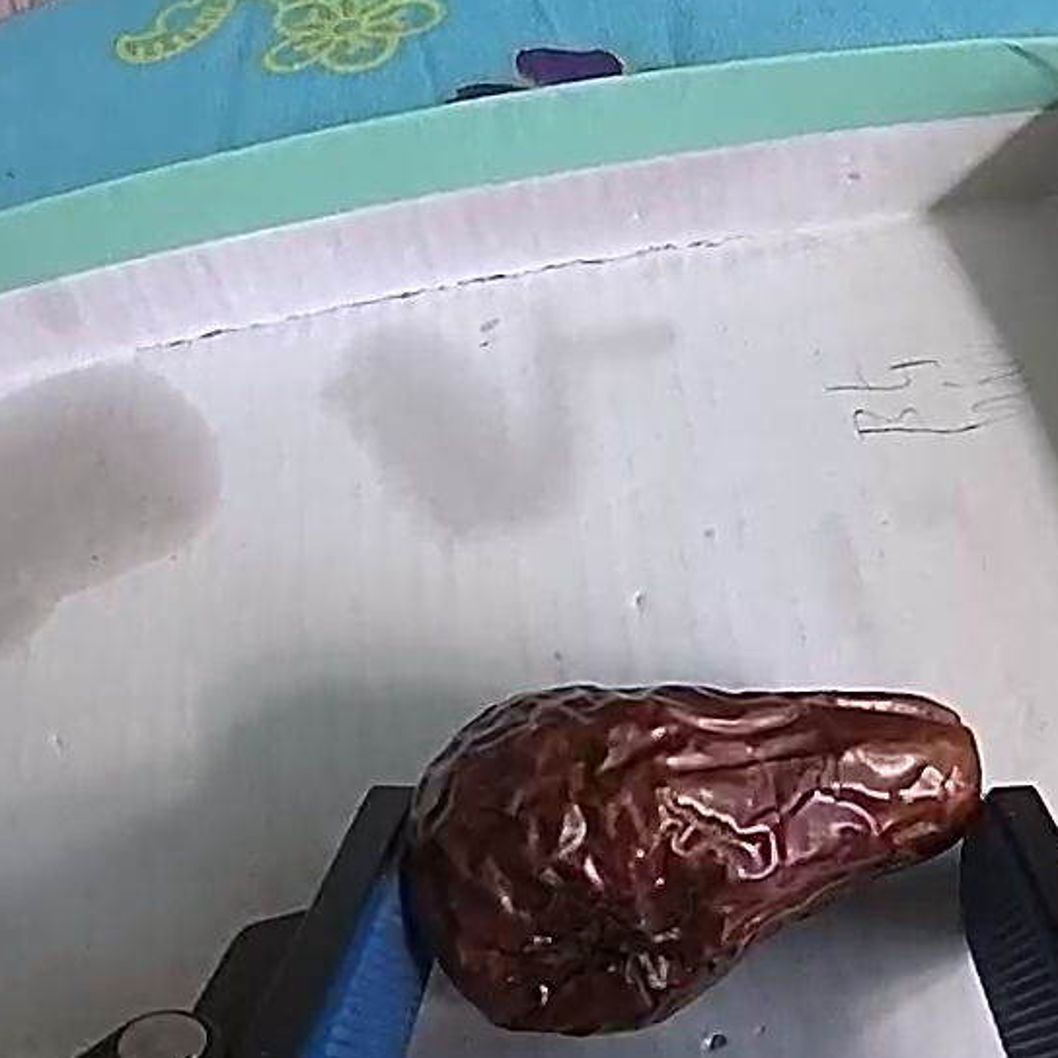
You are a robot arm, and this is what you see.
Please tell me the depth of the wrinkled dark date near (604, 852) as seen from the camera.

about 9.8 centimetres

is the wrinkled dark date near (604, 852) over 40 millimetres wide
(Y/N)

N

